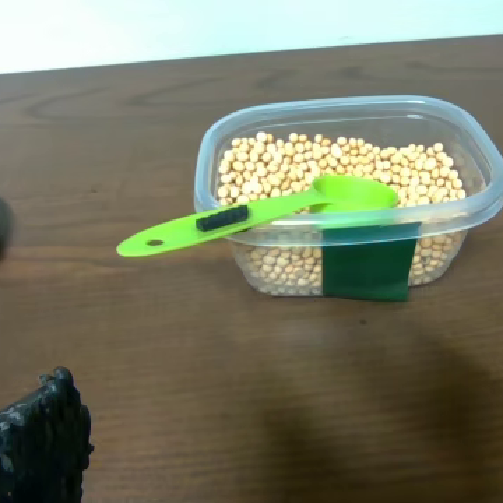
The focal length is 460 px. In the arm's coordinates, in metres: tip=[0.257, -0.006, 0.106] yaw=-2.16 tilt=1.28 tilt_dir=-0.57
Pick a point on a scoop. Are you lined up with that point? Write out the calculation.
Scoop: pixel (338, 193)
Spot straight below the gripper: below the image
Gap right in the image ~ 0.017 m
Gap up in the image ~ 0.150 m
Image right, in the arm's axes = (cos(yaw), sin(yaw)) = (cos(-2.16), sin(-2.16)) = (-0.556, -0.831)
Image up, in the arm's axes = (-sin(yaw), cos(yaw)) = (0.831, -0.556)
Move = gap right * image right + gap up * image up = 0.017 * (-0.556, -0.831) + 0.150 * (0.831, -0.556) = (0.115, -0.098) m
New position = tip + move = (0.257, -0.006) + (0.115, -0.098) = (0.372, -0.104) m
Length of the move = sqrt(0.115**2 + (-0.098)**2) = 0.151 m
Lined up (within 0.02 m)? 0.151 >= 0.02, so no
